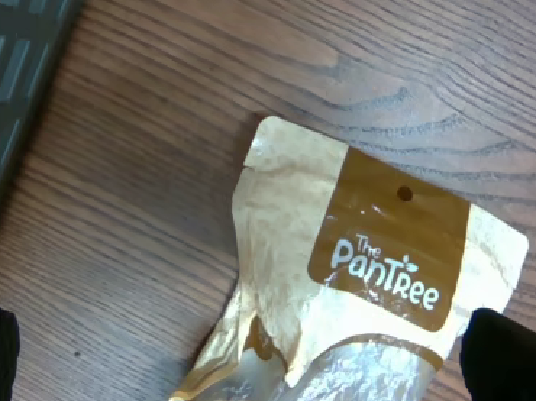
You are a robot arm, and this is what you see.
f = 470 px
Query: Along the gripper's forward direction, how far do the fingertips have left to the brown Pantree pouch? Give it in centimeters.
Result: About 10.0cm, forward only.
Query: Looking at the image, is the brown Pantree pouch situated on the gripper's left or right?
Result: The brown Pantree pouch? right.
